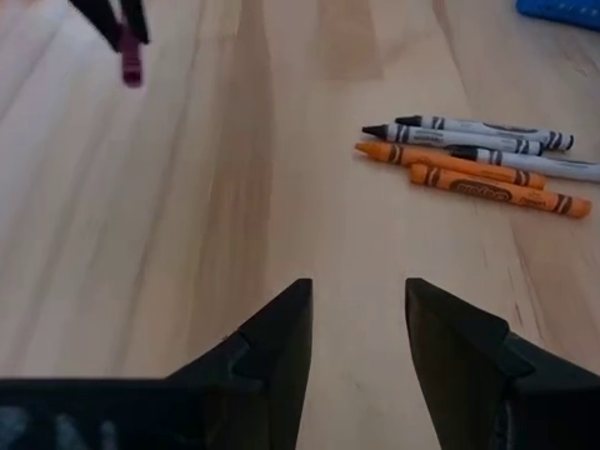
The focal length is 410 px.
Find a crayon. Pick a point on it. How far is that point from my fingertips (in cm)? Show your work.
Where the fingertips would meet: at (368, 299), depth ~ 11.0 cm
Crayon: at (573, 206), depth ~ 18.5 cm
Ahead = object depth - fingertip depth = 18.5 - 11.0 = 7.5 cm
Right of the fingertips ~ 10.2 cm
Down from the fingertips ~ -2.9 cm
Total distance = sqrt(ahead**2 + right**2 + down**2) = sqrt(7.5**2 + 10.2**2 + (-2.9)**2) = 13.0 cm
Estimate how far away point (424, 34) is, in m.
0.272
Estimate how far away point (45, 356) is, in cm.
14.6
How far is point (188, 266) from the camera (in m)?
0.168
